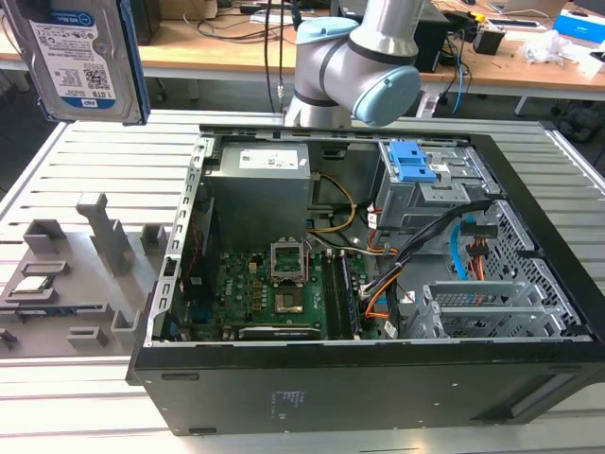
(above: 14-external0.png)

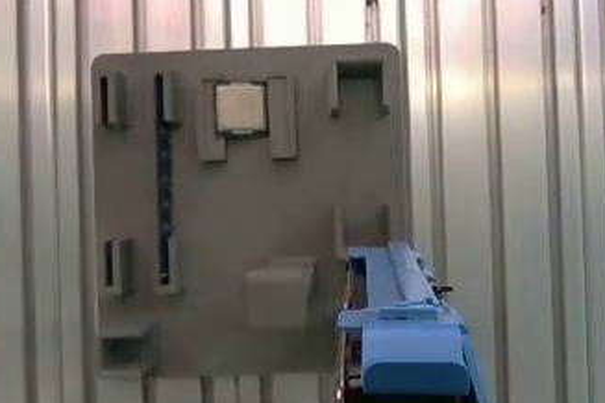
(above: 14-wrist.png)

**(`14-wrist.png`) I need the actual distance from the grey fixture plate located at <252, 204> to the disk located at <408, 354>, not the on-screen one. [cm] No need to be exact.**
~37 cm

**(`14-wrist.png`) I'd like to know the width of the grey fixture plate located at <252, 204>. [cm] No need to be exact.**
~21 cm

